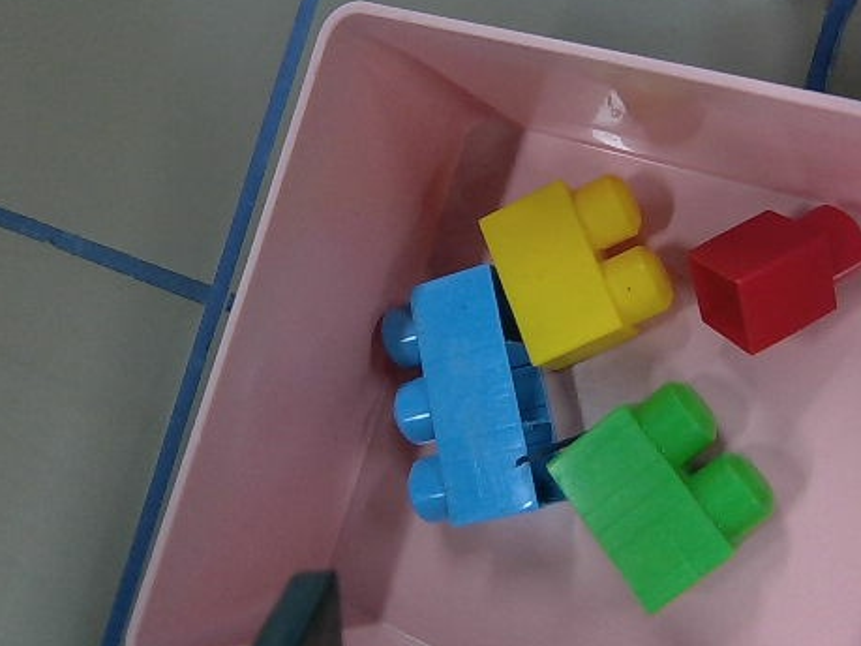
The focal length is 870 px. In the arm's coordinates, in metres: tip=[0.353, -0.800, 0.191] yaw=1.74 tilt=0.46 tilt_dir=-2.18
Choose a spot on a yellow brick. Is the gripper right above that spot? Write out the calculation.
Yellow brick: at (569, 273)
Spot straight below the gripper: (720, 522)
Gap right in the image ≈ -0.050 m
Gap up in the image ≈ 0.090 m
Image right, in the arm's axes = (cos(yaw), sin(yaw)) = (cos(1.74), sin(1.74)) = (-0.168, 0.986)
Image up, in the arm's axes = (-sin(yaw), cos(yaw)) = (-0.986, -0.168)
Move = gap right × image right + gap up × image up = -0.050 × (-0.168, 0.986) + 0.090 × (-0.986, -0.168) = (-0.080, -0.064) m
Target = tip + move = (0.353, -0.800) + (-0.080, -0.064) = (0.273, -0.864) m
Distance to move = √((-0.080)² + (-0.064)²) = 0.102 m
Lined up (within 0.02 m)? 0.102 ≥ 0.02, so no
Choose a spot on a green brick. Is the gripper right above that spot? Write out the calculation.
Green brick: at (655, 502)
Spot straight below the gripper: (720, 522)
Gap right in the image ≈ -0.022 m
Gap up in the image ≈ 0.007 m
Image right, in the arm's axes = (cos(yaw), sin(yaw)) = (cos(1.74), sin(1.74)) = (-0.168, 0.986)
Image up, in the arm's axes = (-sin(yaw), cos(yaw)) = (-0.986, -0.168)
Move = gap right × image right + gap up × image up = -0.022 × (-0.168, 0.986) + 0.007 × (-0.986, -0.168) = (-0.003, -0.023) m
Target = tip + move = (0.353, -0.800) + (-0.003, -0.023) = (0.350, -0.823) m
Distance to move = √((-0.003)² + (-0.023)²) = 0.023 m
Lined up (within 0.02 m)? 0.023 ≥ 0.02, so no
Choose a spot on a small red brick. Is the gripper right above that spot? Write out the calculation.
Small red brick: at (773, 280)
Spot straight below the gripper: (720, 522)
Gap right in the image ≈ 0.025 m
Gap up in the image ≈ 0.079 m
Image right, in the arm's axes = (cos(yaw), sin(yaw)) = (cos(1.74), sin(1.74)) = (-0.168, 0.986)
Image up, in the arm's axes = (-sin(yaw), cos(yaw)) = (-0.986, -0.168)
Move = gap right × image right + gap up × image up = 0.025 × (-0.168, 0.986) + 0.079 × (-0.986, -0.168) = (-0.082, 0.011) m
Target = tip + move = (0.353, -0.800) + (-0.082, 0.011) = (0.271, -0.789) m
Distance to move = √((-0.082)² + 0.011²) = 0.083 m
Lined up (within 0.02 m)? 0.083 ≥ 0.02, so no
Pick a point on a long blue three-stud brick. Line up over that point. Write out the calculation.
Long blue three-stud brick: at (473, 395)
Spot straight below the gripper: (720, 522)
Gap right in the image ≈ -0.090 m
Gap up in the image ≈ 0.047 m
Image right, in the arm's axes = (cos(yaw), sin(yaw)) = (cos(1.74), sin(1.74)) = (-0.168, 0.986)
Image up, in the arm's axes = (-sin(yaw), cos(yaw)) = (-0.986, -0.168)
Move = gap right × image right + gap up × image up = -0.090 × (-0.168, 0.986) + 0.047 × (-0.986, -0.168) = (-0.031, -0.097) m
Target = tip + move = (0.353, -0.800) + (-0.031, -0.097) = (0.322, -0.897) m
Distance to move = √((-0.031)² + (-0.097)²) = 0.102 m
Already lined up (within 0.02 m)? 0.102 ≥ 0.02, so no
